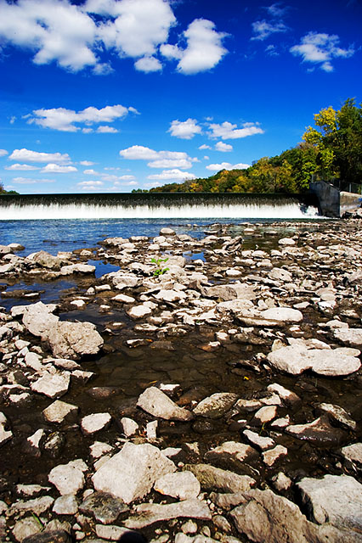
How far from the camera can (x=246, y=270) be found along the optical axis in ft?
33.5

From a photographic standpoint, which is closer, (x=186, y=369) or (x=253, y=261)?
(x=186, y=369)

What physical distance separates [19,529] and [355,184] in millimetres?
42299

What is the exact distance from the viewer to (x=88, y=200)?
109 ft

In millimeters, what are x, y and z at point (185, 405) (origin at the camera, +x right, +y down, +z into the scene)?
(52, 1484, 3697)

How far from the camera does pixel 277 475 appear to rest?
265 centimetres

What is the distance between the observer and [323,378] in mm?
4160

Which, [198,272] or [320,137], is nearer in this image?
[198,272]

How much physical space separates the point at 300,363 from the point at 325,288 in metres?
3.89

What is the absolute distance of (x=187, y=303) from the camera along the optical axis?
22.4 feet

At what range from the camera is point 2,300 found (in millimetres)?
7523

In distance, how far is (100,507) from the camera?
7.70 feet

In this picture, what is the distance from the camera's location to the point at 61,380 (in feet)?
13.1

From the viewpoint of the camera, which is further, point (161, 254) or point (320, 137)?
point (320, 137)

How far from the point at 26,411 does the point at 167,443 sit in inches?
62.0

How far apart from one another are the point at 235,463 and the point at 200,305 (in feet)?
12.9

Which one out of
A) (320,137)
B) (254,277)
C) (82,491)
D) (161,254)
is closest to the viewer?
(82,491)

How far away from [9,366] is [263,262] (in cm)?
855

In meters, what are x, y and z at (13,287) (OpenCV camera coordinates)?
(-4.39, 0.41, 8.72)

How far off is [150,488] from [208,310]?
409 centimetres

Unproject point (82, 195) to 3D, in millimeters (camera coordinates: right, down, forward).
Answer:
(-9793, -7589, 33281)

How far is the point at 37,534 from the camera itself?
2.13m

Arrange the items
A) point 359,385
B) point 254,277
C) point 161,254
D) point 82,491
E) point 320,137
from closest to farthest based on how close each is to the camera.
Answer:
point 82,491 < point 359,385 < point 254,277 < point 161,254 < point 320,137
